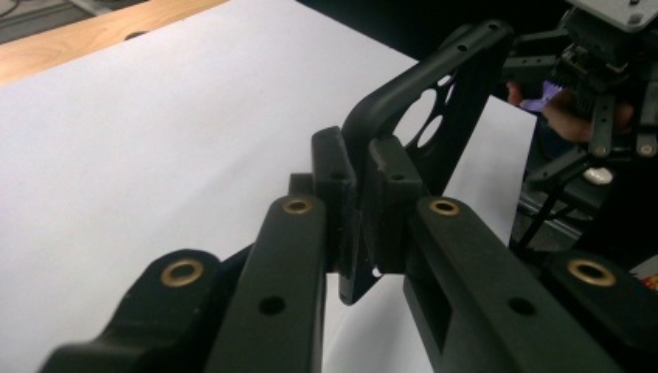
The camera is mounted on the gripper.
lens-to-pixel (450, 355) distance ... 7 cm.
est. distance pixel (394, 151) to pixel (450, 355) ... 6 cm.
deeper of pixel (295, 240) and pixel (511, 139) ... Pixel (511, 139).
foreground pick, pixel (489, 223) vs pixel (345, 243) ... Pixel (345, 243).
